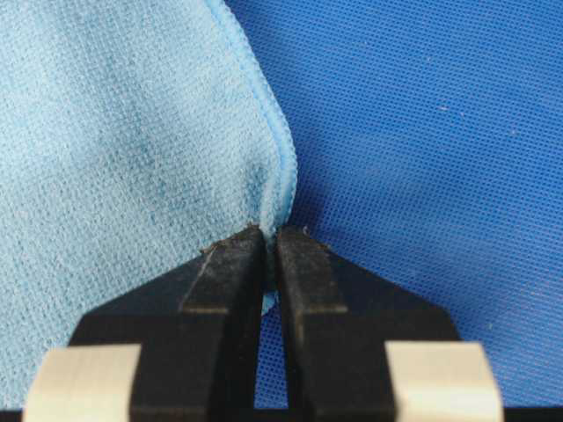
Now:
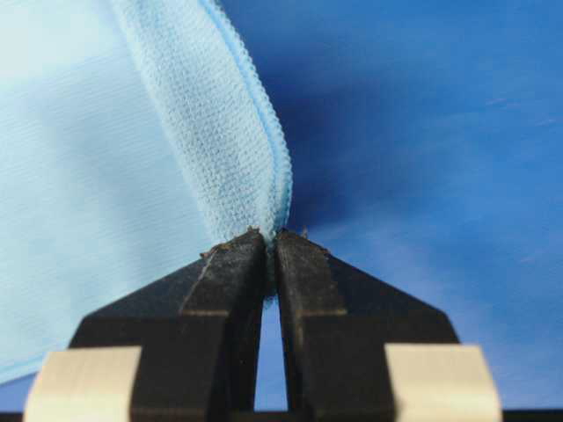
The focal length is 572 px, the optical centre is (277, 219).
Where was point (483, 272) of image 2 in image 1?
hidden
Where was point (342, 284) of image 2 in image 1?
on the gripper
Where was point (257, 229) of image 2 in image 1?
moved
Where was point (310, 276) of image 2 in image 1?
on the gripper
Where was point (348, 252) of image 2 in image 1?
hidden
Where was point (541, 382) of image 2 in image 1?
out of view
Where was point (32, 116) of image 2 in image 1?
out of view
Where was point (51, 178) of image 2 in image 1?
out of view
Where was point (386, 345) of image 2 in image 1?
on the gripper
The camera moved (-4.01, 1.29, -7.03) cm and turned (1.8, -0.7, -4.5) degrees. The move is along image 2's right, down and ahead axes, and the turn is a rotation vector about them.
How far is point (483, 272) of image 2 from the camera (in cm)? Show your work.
In image 1: hidden, so can't triangulate
Depth by eye ≈ 22.4 cm
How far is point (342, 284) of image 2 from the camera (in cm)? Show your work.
In image 1: it moves with the camera, so can't triangulate
Depth by eye ≈ 10.2 cm
